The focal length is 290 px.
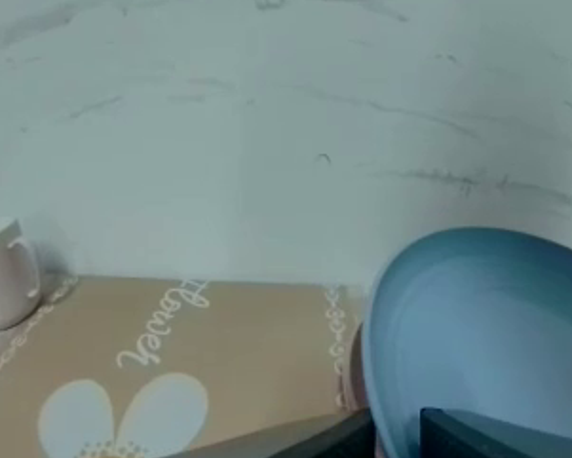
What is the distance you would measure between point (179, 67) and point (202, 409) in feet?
0.930

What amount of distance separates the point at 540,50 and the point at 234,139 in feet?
1.087

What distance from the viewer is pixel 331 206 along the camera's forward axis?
0.964 feet

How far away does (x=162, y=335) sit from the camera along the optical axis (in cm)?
25.3

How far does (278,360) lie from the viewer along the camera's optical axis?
0.221 meters

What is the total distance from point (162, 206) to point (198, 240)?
0.051m

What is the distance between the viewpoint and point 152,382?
0.205 meters

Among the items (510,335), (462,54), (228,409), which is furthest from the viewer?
(462,54)

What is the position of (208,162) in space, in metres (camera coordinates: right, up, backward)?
(-0.076, 0.064, -0.294)

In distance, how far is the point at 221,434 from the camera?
6.42 inches

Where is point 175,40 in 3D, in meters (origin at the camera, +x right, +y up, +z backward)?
(-0.111, 0.172, -0.260)

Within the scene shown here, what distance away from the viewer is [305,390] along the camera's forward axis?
0.626ft

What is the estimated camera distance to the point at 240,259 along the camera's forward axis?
32.4 centimetres

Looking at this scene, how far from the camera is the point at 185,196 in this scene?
1.008ft

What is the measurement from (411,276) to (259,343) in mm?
154

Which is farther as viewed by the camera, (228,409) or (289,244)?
(289,244)

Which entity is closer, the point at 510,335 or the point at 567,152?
the point at 510,335

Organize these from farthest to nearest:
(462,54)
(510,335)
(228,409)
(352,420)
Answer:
(462,54), (228,409), (510,335), (352,420)

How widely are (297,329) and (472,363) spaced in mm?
166

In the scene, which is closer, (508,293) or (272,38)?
(508,293)

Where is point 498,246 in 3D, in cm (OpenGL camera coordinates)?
(13.6, -0.8, -15.1)

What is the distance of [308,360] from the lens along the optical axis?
8.60 inches

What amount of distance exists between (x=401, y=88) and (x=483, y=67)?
0.090 meters
